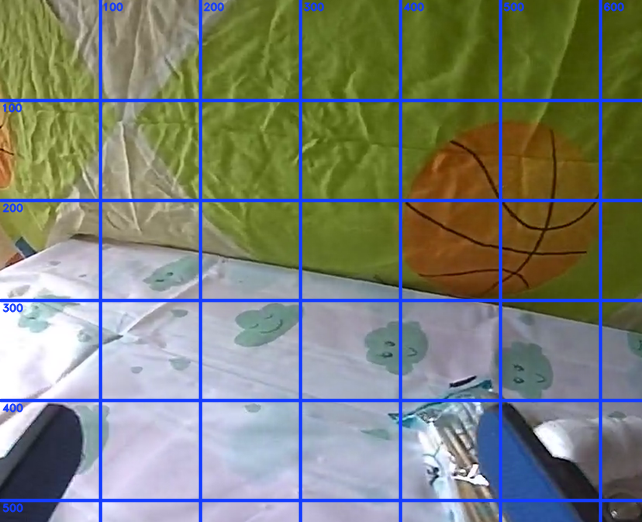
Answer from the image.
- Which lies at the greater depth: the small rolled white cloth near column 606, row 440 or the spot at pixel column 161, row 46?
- The spot at pixel column 161, row 46
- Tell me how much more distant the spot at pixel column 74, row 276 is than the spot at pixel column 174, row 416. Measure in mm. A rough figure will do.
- About 160 millimeters
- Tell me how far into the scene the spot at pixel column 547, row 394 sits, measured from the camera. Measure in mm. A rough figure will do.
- About 273 millimeters
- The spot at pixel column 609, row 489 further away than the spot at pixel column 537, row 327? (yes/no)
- No
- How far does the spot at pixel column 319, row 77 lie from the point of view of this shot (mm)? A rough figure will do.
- About 317 millimeters
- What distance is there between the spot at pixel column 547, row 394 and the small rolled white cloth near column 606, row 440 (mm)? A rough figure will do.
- About 92 millimeters
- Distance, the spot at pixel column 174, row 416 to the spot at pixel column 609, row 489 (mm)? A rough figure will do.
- About 240 millimeters
